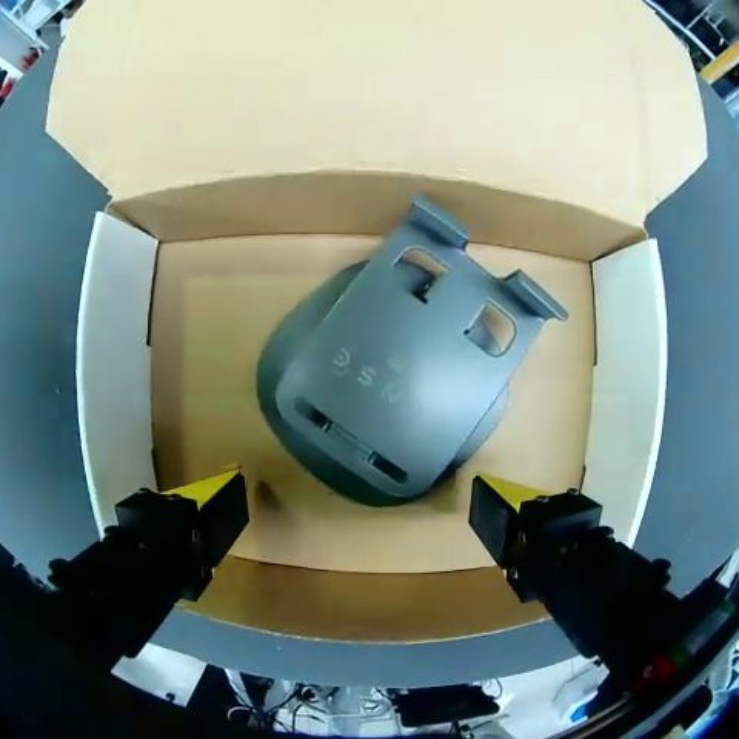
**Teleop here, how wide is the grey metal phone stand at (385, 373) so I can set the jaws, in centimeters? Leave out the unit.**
7.9

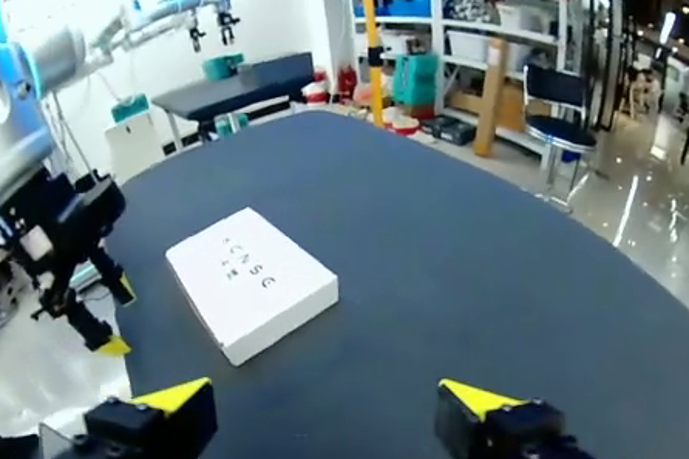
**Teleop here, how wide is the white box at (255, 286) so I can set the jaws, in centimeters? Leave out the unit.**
14.2

